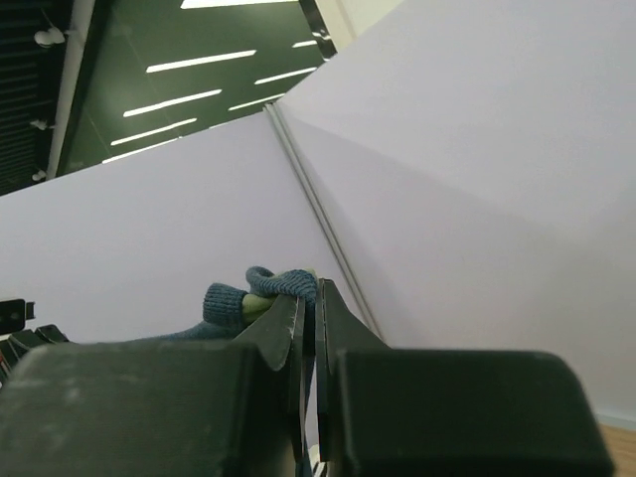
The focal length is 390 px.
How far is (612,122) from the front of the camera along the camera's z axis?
0.58 m

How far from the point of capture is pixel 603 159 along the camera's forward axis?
24.02 inches

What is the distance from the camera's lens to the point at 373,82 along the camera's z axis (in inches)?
33.34

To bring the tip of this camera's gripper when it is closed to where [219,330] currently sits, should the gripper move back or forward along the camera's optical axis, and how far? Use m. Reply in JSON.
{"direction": "forward", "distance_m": 0.044}

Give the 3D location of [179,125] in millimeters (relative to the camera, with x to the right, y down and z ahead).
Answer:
(-1313, -1053, 3630)

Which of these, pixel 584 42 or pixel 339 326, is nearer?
pixel 339 326

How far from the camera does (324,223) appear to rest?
3.783ft

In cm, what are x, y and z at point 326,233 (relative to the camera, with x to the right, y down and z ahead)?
(2.1, -1.5, 116.2)

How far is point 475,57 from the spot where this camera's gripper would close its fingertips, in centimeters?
68.7

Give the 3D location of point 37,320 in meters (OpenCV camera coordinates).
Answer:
(-0.539, 0.157, 0.735)

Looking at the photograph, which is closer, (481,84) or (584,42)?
(584,42)

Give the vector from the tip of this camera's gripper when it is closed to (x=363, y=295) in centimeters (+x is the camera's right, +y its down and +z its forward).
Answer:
(13.7, 15.9, 104.9)

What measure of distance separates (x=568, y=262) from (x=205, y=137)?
0.86 metres

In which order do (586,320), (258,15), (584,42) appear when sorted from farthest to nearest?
(258,15)
(586,320)
(584,42)

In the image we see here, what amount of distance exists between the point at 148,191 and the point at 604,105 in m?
0.88

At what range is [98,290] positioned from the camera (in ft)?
2.63

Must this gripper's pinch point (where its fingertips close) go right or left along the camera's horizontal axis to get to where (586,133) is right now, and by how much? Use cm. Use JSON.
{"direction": "right", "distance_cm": 42.8}

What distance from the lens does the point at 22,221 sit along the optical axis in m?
0.74

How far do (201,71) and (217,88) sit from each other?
19.5 cm

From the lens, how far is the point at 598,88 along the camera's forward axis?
0.58m

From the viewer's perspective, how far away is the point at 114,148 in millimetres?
4061

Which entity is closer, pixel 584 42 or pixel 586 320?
pixel 584 42

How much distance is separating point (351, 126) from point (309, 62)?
2.60 metres

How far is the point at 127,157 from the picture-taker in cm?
87.1

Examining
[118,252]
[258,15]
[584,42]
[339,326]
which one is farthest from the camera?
[258,15]

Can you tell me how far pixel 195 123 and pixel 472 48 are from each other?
3316mm

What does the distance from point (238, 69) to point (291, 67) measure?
45.2cm
